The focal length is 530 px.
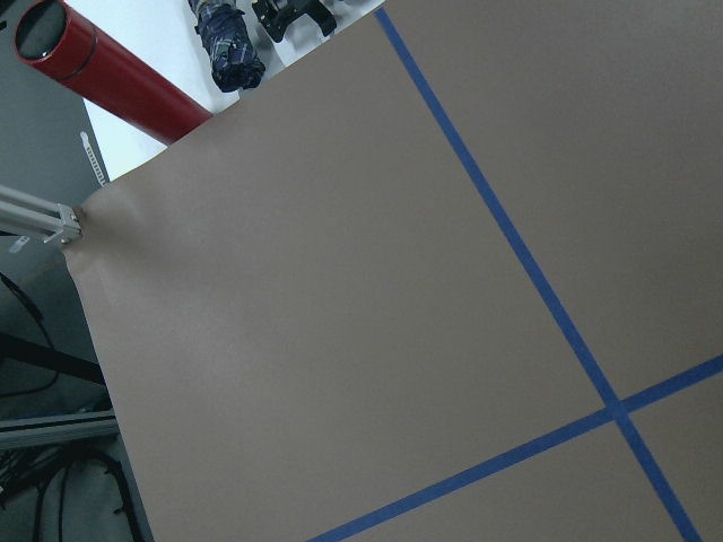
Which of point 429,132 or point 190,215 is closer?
point 429,132

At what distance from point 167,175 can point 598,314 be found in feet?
1.352

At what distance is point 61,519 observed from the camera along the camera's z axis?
1.261 m

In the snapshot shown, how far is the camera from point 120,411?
1.634ft

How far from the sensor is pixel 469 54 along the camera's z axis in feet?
1.466

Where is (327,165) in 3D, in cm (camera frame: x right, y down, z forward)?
(-3.1, -9.8, 47.2)

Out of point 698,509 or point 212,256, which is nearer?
point 698,509

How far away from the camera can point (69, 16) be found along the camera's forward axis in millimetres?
436

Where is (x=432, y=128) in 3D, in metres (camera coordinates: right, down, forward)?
(0.060, -0.124, 0.447)

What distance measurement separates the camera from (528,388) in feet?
1.289

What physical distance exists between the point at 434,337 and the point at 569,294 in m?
0.107

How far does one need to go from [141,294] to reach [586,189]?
1.346ft

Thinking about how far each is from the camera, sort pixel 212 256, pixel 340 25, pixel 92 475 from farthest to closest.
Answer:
pixel 92 475 > pixel 340 25 > pixel 212 256

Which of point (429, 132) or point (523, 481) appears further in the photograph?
point (429, 132)

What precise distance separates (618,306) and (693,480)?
0.125 m

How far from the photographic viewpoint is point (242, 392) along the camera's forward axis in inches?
18.28

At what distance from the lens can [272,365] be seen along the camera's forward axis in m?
0.459

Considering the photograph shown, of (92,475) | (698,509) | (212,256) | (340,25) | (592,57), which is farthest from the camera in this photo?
(92,475)

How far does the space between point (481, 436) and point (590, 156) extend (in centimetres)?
23.0

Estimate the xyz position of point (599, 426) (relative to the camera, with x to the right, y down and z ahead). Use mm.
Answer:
(169, 109, 375)

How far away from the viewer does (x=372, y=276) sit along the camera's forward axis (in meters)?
0.444

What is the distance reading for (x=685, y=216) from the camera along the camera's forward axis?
37.8 centimetres

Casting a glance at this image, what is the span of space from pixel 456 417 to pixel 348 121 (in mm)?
271
